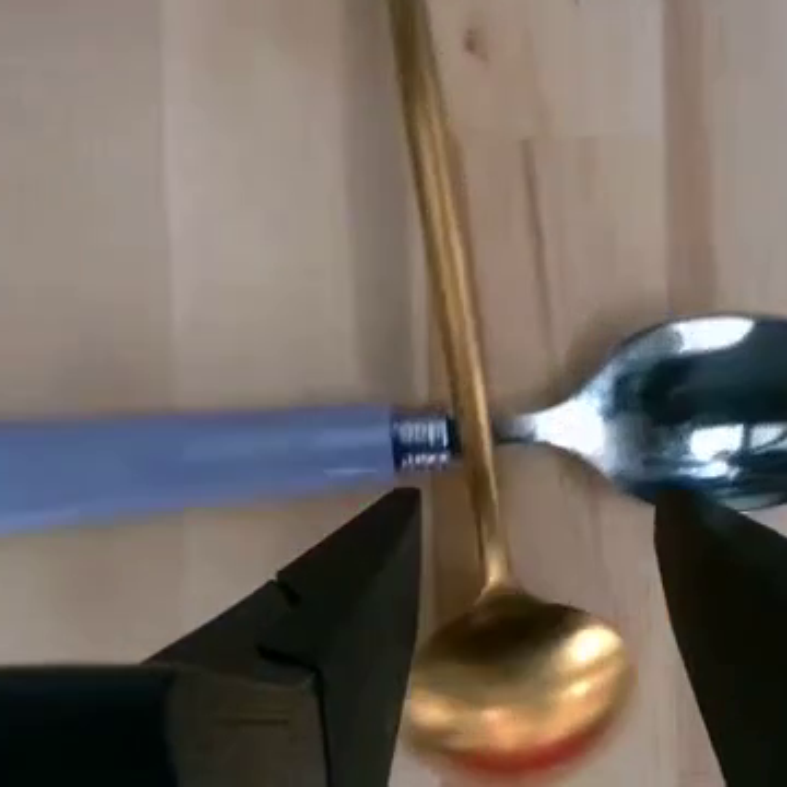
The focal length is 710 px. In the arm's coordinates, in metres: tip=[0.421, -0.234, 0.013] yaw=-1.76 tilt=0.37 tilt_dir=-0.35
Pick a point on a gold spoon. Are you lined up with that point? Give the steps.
Gold spoon: pixel (523, 674)
Spot straight below the gripper: (529, 499)
Gap right in the image ≈ -0.002 m
Gap up in the image ≈ -0.026 m
Image right, in the arm's axes = (cos(yaw), sin(yaw)) = (cos(-1.76), sin(-1.76)) = (-0.188, -0.982)
Image up, in the arm's axes = (-sin(yaw), cos(yaw)) = (0.982, -0.188)
Move = gap right × image right + gap up × image up = -0.002 × (-0.188, -0.982) + (-0.026) × (0.982, -0.188) = (-0.025, 0.007) m
Target = tip + move = (0.421, -0.234) + (-0.025, 0.007) = (0.396, -0.227) m
Length of the move = √((-0.025)² + 0.007²) = 0.026 m
Lined up (within 0.02 m)? 0.026 ≥ 0.02, so no
